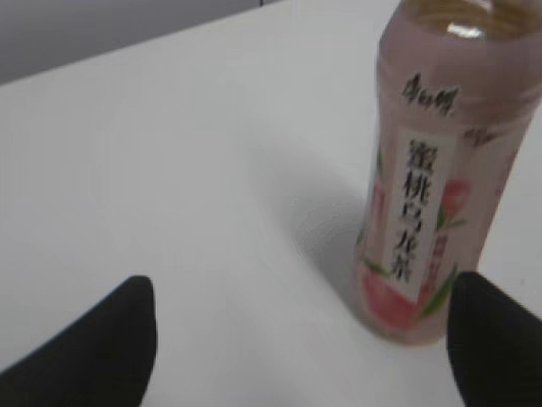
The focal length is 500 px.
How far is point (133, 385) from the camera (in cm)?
10.5
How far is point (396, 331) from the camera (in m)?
0.250
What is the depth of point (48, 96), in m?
0.442
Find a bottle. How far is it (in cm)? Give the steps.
Pixel: (444, 158)
Edge pixels: (378, 131), (520, 146)
Span in the image = sqrt((520 - 378)^2 + (146 - 131)^2) = 143 px
True span ≈ 5.3 cm
Depth = focal length * true span / span in the image = 500 * 5.3 / 143 = 18.5 cm
